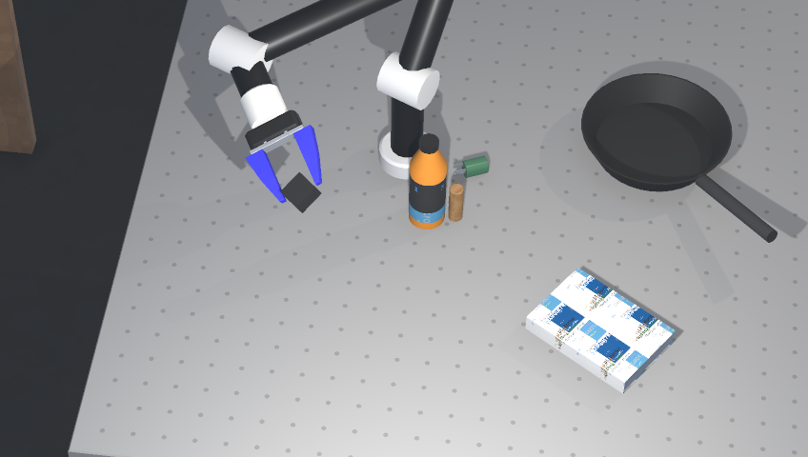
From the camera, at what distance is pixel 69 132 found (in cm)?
466.2

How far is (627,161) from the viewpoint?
11.242 ft

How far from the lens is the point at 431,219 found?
3.318 meters

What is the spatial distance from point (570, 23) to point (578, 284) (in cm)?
58.5

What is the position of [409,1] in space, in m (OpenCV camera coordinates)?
(0.009, -0.386, 3.658)

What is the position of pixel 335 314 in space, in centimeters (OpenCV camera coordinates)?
(-10.2, 12.9, 322.7)

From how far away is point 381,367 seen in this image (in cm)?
316.6

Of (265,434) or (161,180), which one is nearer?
(265,434)

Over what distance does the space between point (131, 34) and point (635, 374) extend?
2065 mm

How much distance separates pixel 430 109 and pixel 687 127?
41.7cm

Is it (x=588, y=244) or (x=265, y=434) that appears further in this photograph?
(x=588, y=244)

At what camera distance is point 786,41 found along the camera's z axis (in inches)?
142.10

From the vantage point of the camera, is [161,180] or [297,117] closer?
[297,117]

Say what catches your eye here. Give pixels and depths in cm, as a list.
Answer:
- book [600, 329]: 317.9 cm
- cylinder [455, 202]: 330.9 cm

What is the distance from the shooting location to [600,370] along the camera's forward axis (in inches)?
123.77

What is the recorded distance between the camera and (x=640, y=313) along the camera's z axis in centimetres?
319.9

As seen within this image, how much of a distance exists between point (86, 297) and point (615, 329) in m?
1.531

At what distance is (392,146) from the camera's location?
338.7 cm
